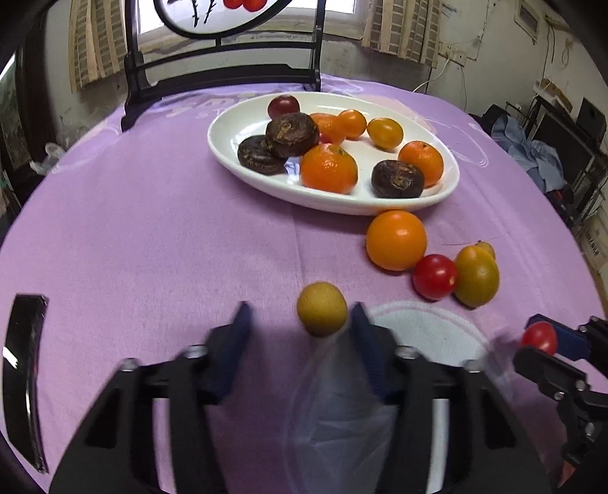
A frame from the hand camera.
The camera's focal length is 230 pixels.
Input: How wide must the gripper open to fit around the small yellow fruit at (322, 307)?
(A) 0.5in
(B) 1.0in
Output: B
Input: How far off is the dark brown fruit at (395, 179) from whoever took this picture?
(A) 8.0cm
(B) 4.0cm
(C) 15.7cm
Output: C
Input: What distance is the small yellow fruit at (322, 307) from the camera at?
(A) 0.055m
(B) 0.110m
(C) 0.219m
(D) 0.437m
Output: B
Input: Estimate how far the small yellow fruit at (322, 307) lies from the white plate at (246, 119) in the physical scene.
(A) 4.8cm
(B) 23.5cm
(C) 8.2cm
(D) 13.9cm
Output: B
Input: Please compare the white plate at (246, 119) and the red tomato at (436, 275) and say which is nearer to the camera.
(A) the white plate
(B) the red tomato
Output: B
